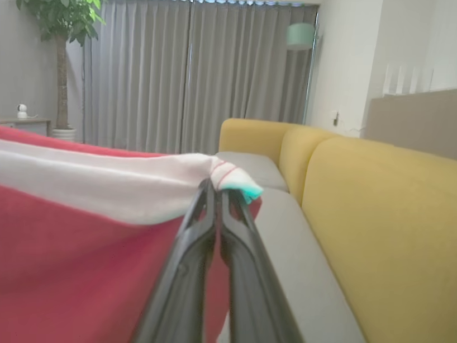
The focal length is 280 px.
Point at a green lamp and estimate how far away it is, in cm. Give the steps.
Location: (301, 35)
Opposite edges: (300, 22), (300, 50)
Size in pixels = 50 − 22 = 28 px
Actual size ≈ 27.6 cm
Distance = focal length × actual size ÷ size in pixels = 280 × 27.6 ÷ 28 = 276.0 cm
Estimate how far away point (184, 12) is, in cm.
349.1
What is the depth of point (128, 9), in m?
3.561
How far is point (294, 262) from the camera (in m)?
0.742
